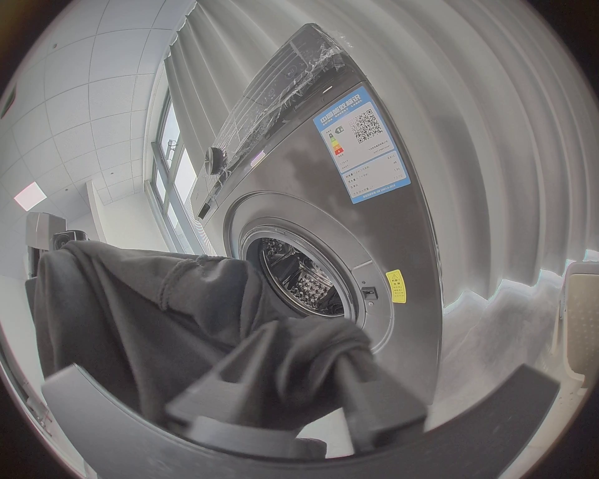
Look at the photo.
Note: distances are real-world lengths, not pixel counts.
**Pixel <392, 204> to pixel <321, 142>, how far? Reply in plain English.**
It comes to 104 millimeters.

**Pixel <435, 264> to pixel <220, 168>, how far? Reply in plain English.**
It comes to 383 millimeters.

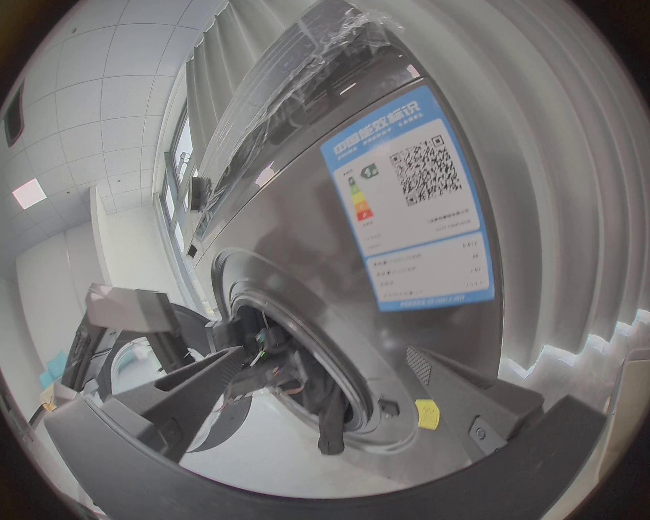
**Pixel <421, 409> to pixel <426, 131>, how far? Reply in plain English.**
It comes to 202 millimeters.

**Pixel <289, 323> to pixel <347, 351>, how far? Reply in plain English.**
It comes to 76 millimeters.

